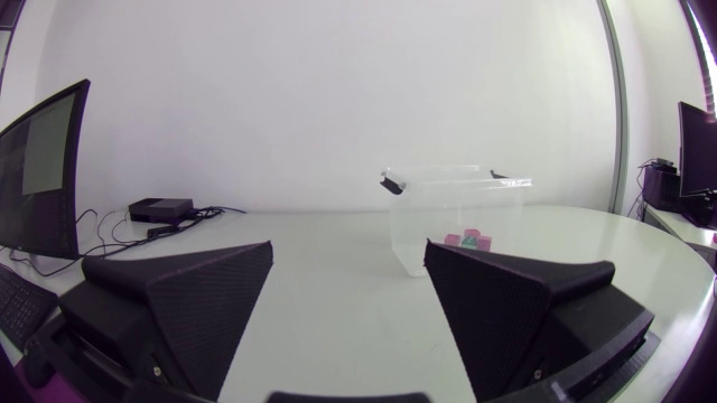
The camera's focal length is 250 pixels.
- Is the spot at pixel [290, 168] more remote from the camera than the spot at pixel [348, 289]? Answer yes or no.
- yes
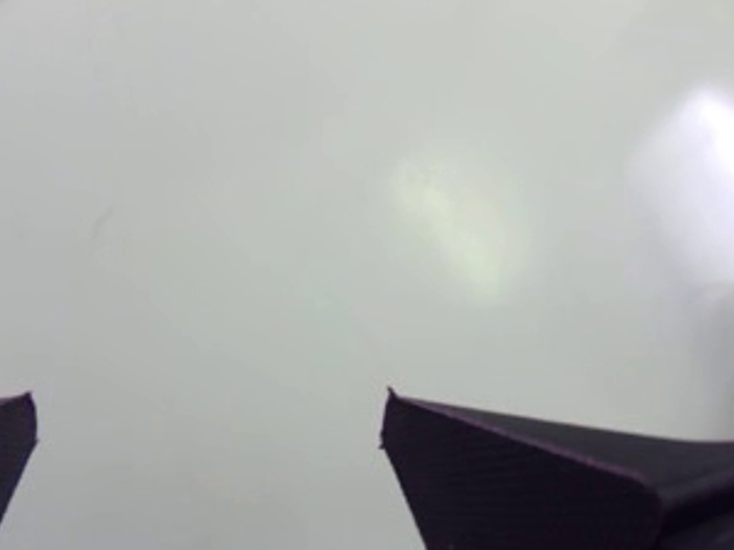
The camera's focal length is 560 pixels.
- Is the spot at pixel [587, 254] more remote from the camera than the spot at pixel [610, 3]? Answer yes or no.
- no
